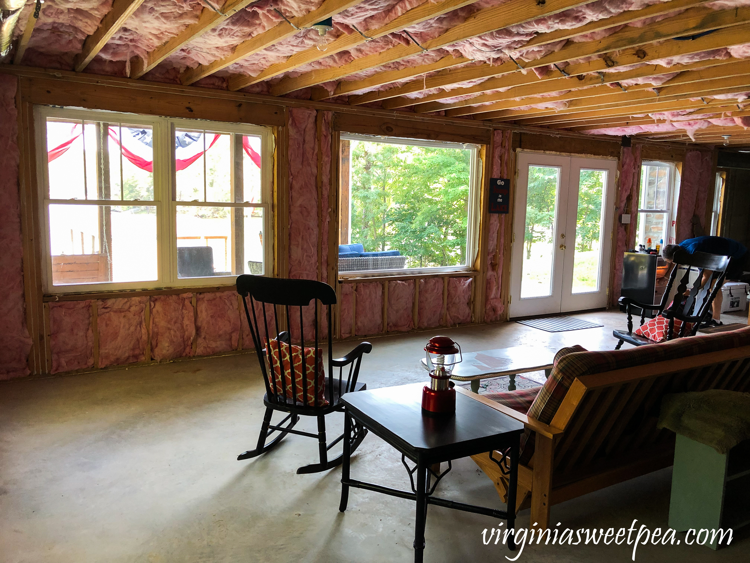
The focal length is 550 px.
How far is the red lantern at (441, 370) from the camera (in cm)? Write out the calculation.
Edge pixels: (444, 336), (439, 413)
True size ~ 31.0 cm
Apparent size = sqrt((444 - 439)**2 + (413 - 336)**2) = 77 px
Depth = focal length * true size / apparent size = 550 * 31.0 / 77 = 221.4 cm
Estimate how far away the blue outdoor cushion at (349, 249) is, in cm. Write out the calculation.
Edge pixels: (338, 249), (363, 249)
True size ~ 30.1 cm
Apparent size = 363 - 338 = 25 px
Depth = focal length * true size / apparent size = 550 * 30.1 / 25 = 662.2 cm
